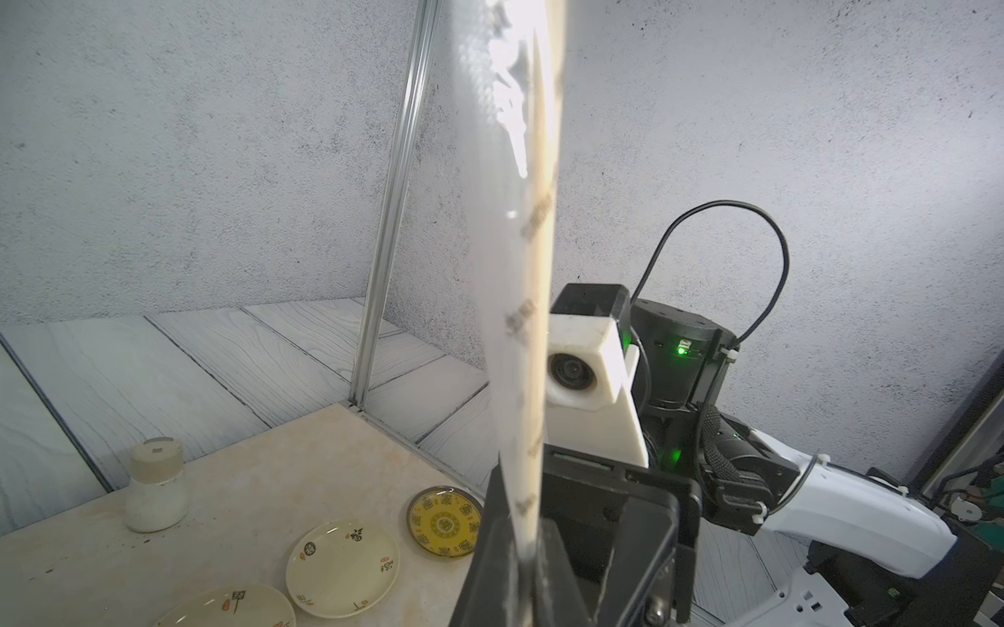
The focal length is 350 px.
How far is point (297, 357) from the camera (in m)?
0.724
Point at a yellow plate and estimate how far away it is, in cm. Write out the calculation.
Pixel: (444, 510)
Edge pixels: (434, 553), (451, 487)
Apparent size = √((451 - 434)² + (553 - 487)²) = 68 px
Real size ≈ 12.0 cm
Distance = focal length · real size / apparent size = 350 · 12.0 / 68 = 61.8 cm
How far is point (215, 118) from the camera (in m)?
0.469
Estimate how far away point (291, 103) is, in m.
0.541
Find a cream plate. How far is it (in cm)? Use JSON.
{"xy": [343, 565], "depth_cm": 51.8}
